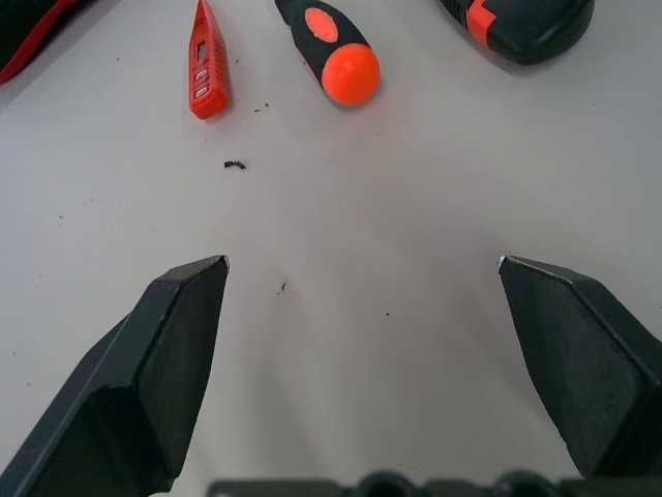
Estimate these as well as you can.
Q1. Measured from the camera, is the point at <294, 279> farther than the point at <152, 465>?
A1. yes

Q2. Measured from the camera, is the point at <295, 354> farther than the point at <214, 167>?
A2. no

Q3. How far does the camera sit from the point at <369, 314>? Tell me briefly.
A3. The point at <369, 314> is at a depth of 12.9 centimeters.

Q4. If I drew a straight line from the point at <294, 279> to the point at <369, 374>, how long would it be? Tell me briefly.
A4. Measured point to point, the point at <294, 279> and the point at <369, 374> are 4.3 centimeters apart.

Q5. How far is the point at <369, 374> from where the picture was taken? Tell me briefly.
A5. In this image, the depth of the point at <369, 374> is roughly 12.2 centimeters.

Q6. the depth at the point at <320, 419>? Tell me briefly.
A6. The point at <320, 419> sits 12.2 centimeters from the camera.

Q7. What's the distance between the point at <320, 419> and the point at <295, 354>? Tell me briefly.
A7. The point at <295, 354> lies at a distance from the point at <320, 419> of about 2.2 centimeters.

